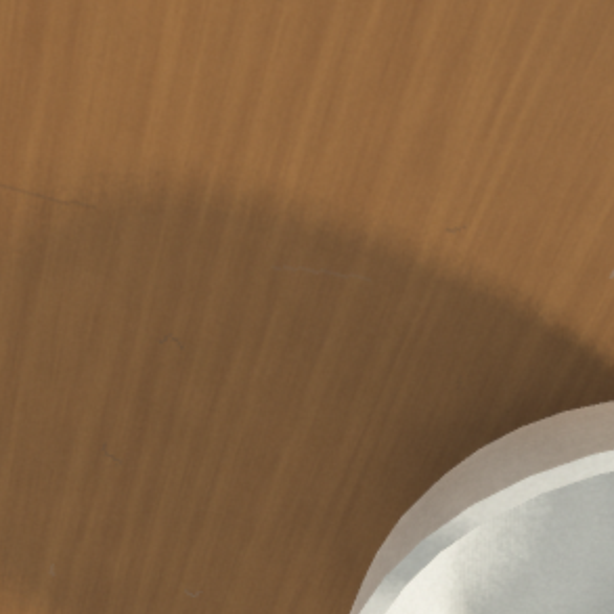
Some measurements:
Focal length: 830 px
Operator: I'd like to know which is nearer the camera: the spot at pixel x=40, y=93 or the spot at pixel x=97, y=596.
Robot: The spot at pixel x=40, y=93
Operator: What's the distance from my viewpoint to the spot at pixel x=206, y=95 (centimetres)?
Robot: 10 cm
Operator: Quick one: depth of the spot at pixel x=392, y=17 (centimetres)?
Robot: 10 cm
Operator: Camera-to-spot at pixel x=34, y=200 range (centimetres)?
Robot: 11 cm
Operator: Need depth of the spot at pixel x=382, y=147 from the camera. Use centimetres.
Robot: 10 cm
Operator: I want to know how far the spot at pixel x=313, y=114 is from the camera. Use centimetres.
Robot: 10 cm
